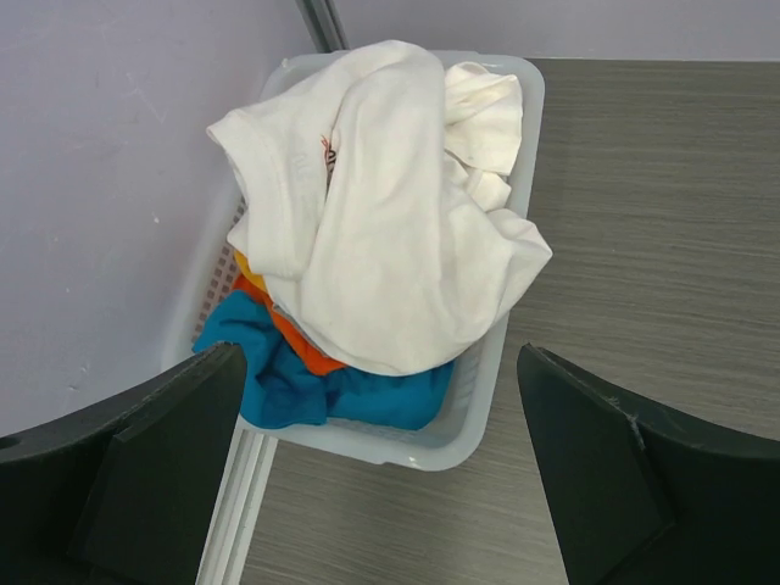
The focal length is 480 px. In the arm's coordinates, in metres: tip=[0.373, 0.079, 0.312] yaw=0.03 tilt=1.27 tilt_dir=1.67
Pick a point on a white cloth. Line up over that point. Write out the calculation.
White cloth: at (385, 262)
Spot straight below the gripper: (445, 428)
Offset right in the image: about -0.024 m
Offset up in the image: about 0.093 m
Image right, in the arm's axes = (cos(yaw), sin(yaw)) = (cos(0.03), sin(0.03)) = (1.000, 0.030)
Image up, in the arm's axes = (-sin(yaw), cos(yaw)) = (-0.030, 1.000)
Move = offset right * image right + offset up * image up = -0.024 * (1.000, 0.030) + 0.093 * (-0.030, 1.000) = (-0.027, 0.092) m
Goal = tip + move = (0.373, 0.079) + (-0.027, 0.092) = (0.346, 0.171) m
Length of the move = sqrt((-0.027)^2 + 0.092^2) = 0.096 m
Lined up already (within 0.02 m)? 0.096 >= 0.02, so no
